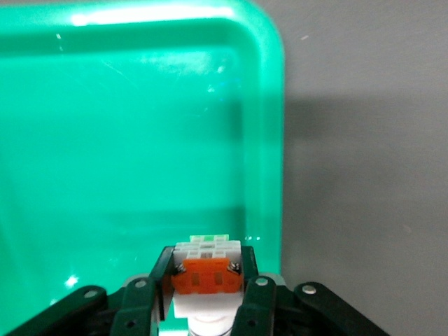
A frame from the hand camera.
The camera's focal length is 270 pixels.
1. Tell me which of the white-bodied button located at (208, 275) and the green tray located at (105, 140) is more distant from the lens.
(A) the white-bodied button
(B) the green tray
B
2. I want to know how far pixel (381, 319) is from the camera.
(A) 0.03 m
(B) 0.27 m
(C) 0.07 m
(D) 0.13 m
B
3. Less than 0.5 m between the lens and pixel (113, 258)?
(A) Yes
(B) No
A
